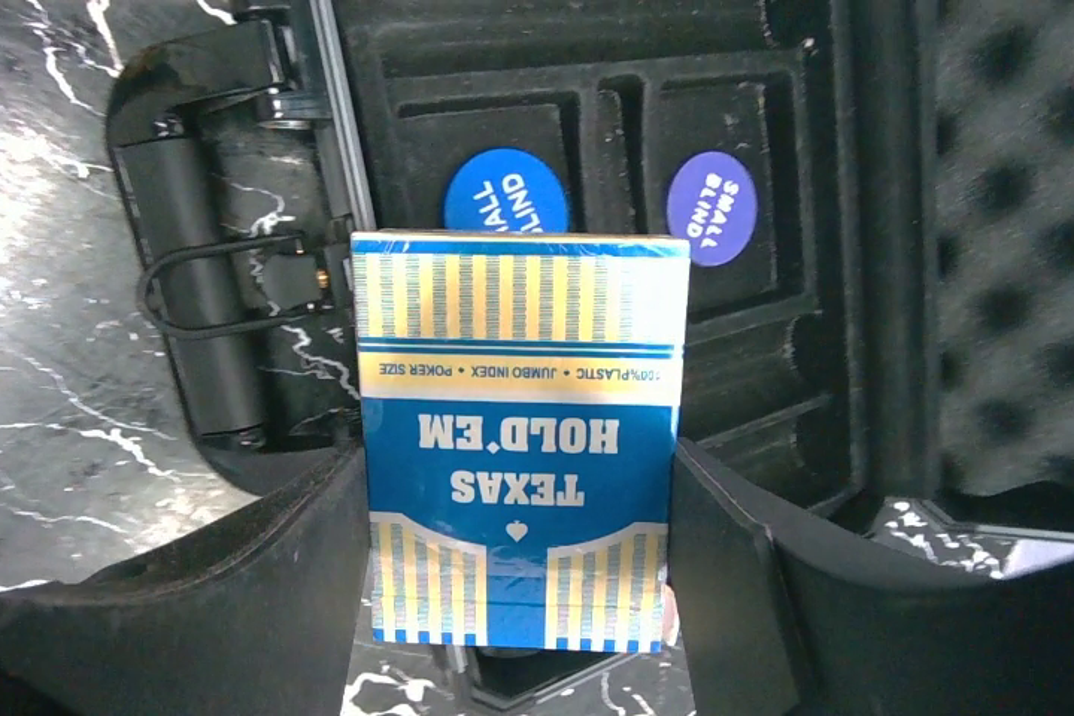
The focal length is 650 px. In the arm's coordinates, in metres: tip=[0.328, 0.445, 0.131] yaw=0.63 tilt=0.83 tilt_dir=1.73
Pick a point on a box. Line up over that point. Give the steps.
Box: pixel (521, 328)
Where the gripper would land: (521, 447)
Error right in the image ≈ -0.008 m
Error up in the image ≈ 0.029 m
Image right, in the arm's axes = (cos(yaw), sin(yaw)) = (cos(0.63), sin(0.63)) = (0.808, 0.589)
Image up, in the arm's axes = (-sin(yaw), cos(yaw)) = (-0.589, 0.808)
Move = error right × image right + error up × image up = -0.008 × (0.808, 0.589) + 0.029 × (-0.589, 0.808) = (-0.024, 0.019) m
Goal = tip + move = (0.328, 0.445) + (-0.024, 0.019) = (0.304, 0.464) m
Distance to move = √((-0.024)² + 0.019²) = 0.031 m
Lined up to begin with (within 0.02 m)? 0.031 ≥ 0.02, so no
